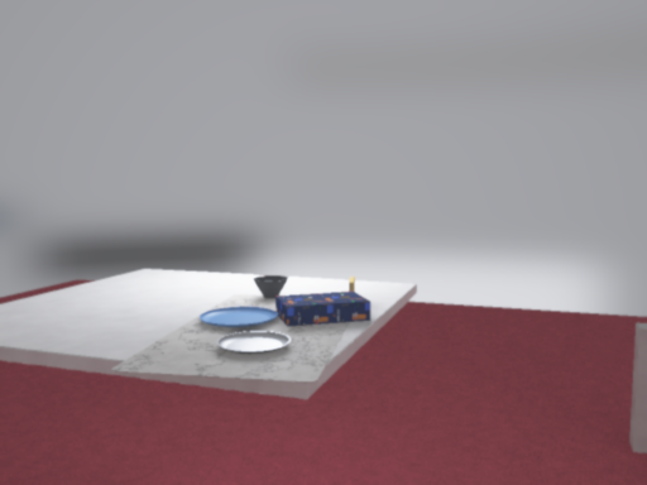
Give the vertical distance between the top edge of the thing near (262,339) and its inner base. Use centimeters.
Approximately 1.0 cm.
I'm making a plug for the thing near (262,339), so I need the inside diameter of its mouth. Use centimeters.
Approximately 12.9 cm.
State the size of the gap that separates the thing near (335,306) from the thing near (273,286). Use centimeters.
Approximately 14.0 cm.
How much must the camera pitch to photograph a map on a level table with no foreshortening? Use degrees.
Approximately 83°.
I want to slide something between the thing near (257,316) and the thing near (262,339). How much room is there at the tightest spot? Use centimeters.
Approximately 6.0 cm.
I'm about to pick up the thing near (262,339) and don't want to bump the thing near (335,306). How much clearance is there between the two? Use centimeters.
Approximately 8.8 cm.
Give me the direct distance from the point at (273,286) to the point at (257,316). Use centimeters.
Approximately 18.7 cm.
